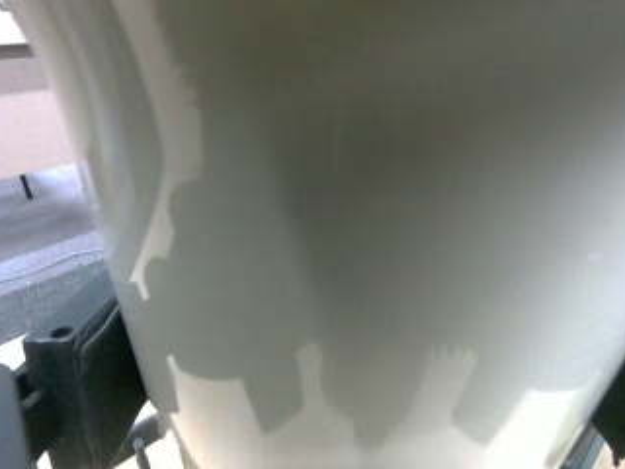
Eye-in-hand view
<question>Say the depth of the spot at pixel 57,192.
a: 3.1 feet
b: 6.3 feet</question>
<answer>b</answer>
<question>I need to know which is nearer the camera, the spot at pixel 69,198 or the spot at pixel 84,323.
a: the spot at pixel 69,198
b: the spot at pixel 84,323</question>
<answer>b</answer>
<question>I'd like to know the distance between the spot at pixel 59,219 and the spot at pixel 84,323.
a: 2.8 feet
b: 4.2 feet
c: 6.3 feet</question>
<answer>c</answer>
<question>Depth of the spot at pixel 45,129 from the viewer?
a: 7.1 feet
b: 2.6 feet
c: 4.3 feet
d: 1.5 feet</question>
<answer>c</answer>
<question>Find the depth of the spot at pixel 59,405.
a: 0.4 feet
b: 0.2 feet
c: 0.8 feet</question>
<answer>b</answer>
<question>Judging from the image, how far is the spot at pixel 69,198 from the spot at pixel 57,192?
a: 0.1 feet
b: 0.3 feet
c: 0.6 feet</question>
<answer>b</answer>
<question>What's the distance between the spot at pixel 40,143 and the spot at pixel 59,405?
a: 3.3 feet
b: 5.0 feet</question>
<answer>b</answer>
